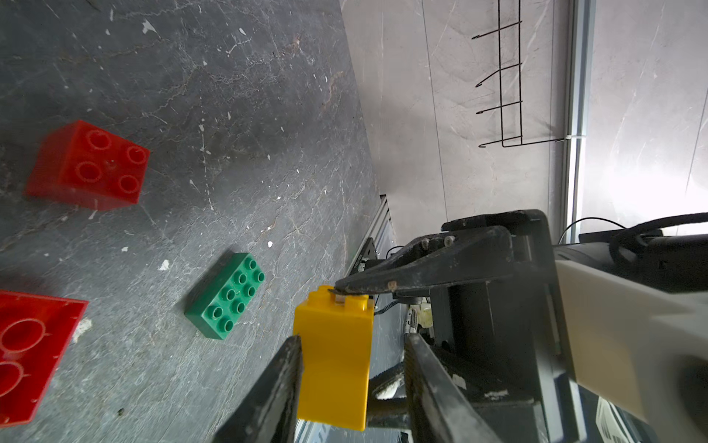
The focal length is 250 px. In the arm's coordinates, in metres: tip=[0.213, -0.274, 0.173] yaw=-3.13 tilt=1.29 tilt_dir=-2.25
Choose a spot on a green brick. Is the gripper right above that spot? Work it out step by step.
Green brick: at (215, 312)
Going straight down, the gripper lands at: (329, 350)
Gap right in the picture ~ 0.048 m (as if seen from straight overhead; perspective puts the point's pixel left of the landing spot)
Gap up in the picture ~ 0.013 m
Picture right, in the arm's axes = (cos(yaw), sin(yaw)) = (cos(-3.13), sin(-3.13)) = (-1.000, -0.012)
Picture up, in the arm's axes = (-sin(yaw), cos(yaw)) = (0.012, -1.000)
Move = gap right * picture right + gap up * picture up = 0.048 * (-1.000, -0.012) + 0.013 * (0.012, -1.000) = (-0.048, -0.014) m
New position = tip + move = (0.213, -0.274) + (-0.048, -0.014) = (0.165, -0.288) m
Length of the move = sqrt((-0.048)**2 + (-0.014)**2) = 0.050 m
Lined up (within 0.02 m)? 0.050 >= 0.02, so no
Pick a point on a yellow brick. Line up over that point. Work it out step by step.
Yellow brick: at (333, 326)
Going straight down, the gripper lands at: (329, 350)
Gap right in the picture ~ -0.003 m
Gap up in the picture ~ 0.009 m
Picture right, in the arm's axes = (cos(yaw), sin(yaw)) = (cos(-3.13), sin(-3.13)) = (-1.000, -0.012)
Picture up, in the arm's axes = (-sin(yaw), cos(yaw)) = (0.012, -1.000)
Move = gap right * picture right + gap up * picture up = -0.003 * (-1.000, -0.012) + 0.009 * (0.012, -1.000) = (0.003, -0.009) m
New position = tip + move = (0.213, -0.274) + (0.003, -0.009) = (0.216, -0.283) m
Length of the move = sqrt(0.003**2 + (-0.009)**2) = 0.009 m
Lined up before the move (within 0.02 m)? 0.009 < 0.02, so yes
